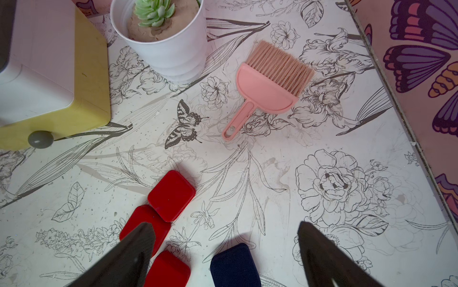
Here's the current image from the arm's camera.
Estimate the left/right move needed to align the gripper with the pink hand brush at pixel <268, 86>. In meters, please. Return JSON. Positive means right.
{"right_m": 0.075}
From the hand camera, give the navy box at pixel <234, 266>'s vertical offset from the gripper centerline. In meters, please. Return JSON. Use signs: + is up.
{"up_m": -0.149}
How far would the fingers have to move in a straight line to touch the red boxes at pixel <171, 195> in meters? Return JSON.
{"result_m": 0.173}
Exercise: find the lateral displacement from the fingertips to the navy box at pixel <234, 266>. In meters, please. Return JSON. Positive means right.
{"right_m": 0.011}
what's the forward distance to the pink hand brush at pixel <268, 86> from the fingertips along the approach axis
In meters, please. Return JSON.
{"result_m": 0.239}
